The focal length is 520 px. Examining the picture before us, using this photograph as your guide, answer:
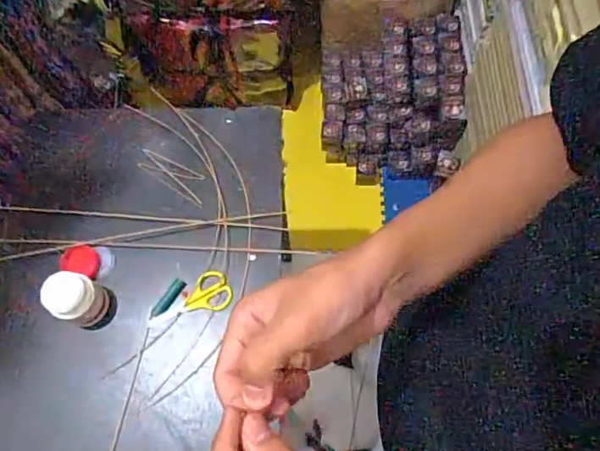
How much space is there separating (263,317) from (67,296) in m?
0.408

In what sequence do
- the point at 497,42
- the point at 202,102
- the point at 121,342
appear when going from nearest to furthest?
the point at 121,342
the point at 497,42
the point at 202,102

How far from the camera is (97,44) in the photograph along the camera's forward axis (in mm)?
1385

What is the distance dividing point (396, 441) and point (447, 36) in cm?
121.0

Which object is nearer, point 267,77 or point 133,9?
point 133,9

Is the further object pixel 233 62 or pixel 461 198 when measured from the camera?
pixel 233 62

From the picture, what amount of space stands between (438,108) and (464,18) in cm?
26.6

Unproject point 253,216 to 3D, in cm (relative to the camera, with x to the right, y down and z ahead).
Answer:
(-6.6, -1.3, 73.9)

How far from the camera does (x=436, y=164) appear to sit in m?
1.475

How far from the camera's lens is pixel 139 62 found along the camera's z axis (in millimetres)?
1469

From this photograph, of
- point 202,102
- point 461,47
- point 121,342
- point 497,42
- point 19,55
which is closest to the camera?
point 121,342

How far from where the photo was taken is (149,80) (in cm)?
152.4

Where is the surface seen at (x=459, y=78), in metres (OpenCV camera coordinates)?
(0.422, -0.388, 1.370)

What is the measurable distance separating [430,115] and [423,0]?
12.43 inches

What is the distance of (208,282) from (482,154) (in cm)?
42.4

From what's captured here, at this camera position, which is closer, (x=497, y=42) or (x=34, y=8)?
(x=34, y=8)

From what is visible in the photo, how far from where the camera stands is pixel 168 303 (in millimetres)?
702

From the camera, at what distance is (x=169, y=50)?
1.427 m

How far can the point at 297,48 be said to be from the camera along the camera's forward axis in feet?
4.807

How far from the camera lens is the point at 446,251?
14.60 inches

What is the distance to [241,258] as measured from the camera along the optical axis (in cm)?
73.0

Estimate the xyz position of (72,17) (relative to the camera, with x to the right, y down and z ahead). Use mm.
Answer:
(-519, -475, 1184)

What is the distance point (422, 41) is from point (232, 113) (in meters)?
0.593
